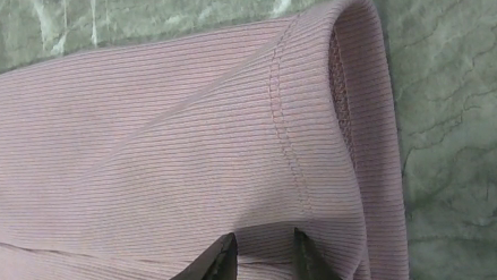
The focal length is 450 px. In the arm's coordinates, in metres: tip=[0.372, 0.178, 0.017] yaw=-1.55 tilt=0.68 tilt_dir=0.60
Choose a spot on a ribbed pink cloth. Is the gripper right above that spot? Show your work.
Ribbed pink cloth: at (169, 115)
Going straight down, the gripper lands at: (269, 241)
Gap right in the image ≈ -0.036 m
Gap up in the image ≈ 0.041 m
Image right, in the arm's axes = (cos(yaw), sin(yaw)) = (cos(-1.55), sin(-1.55)) = (0.021, -1.000)
Image up, in the arm's axes = (-sin(yaw), cos(yaw)) = (1.000, 0.021)
Move = gap right × image right + gap up × image up = -0.036 × (0.021, -1.000) + 0.041 × (1.000, 0.021) = (0.040, 0.037) m
Goal = tip + move = (0.372, 0.178) + (0.040, 0.037) = (0.412, 0.215) m
Distance to move = √(0.040² + 0.037²) = 0.054 m
Lined up (within 0.02 m)? 0.054 ≥ 0.02, so no
